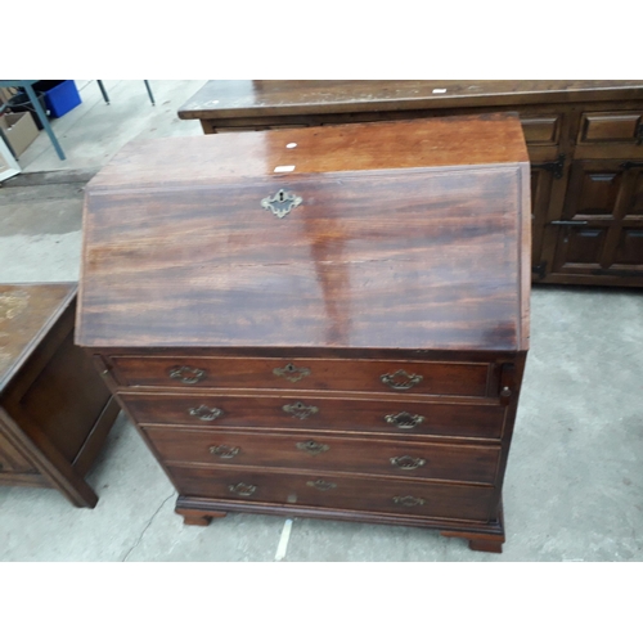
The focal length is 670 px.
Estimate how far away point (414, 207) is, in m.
1.37
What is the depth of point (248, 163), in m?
1.51
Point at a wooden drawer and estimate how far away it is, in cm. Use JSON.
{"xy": [316, 413], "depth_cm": 153.5}
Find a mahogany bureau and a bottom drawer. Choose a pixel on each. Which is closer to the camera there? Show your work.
Mahogany bureau: at (319, 315), depth: about 137.2 cm
Bottom drawer: at (337, 493), depth: about 177.4 cm
Compare the depths: 137.2 < 177.4
Closer: mahogany bureau
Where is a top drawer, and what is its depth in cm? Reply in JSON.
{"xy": [304, 374], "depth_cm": 144.6}
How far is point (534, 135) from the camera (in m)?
2.12
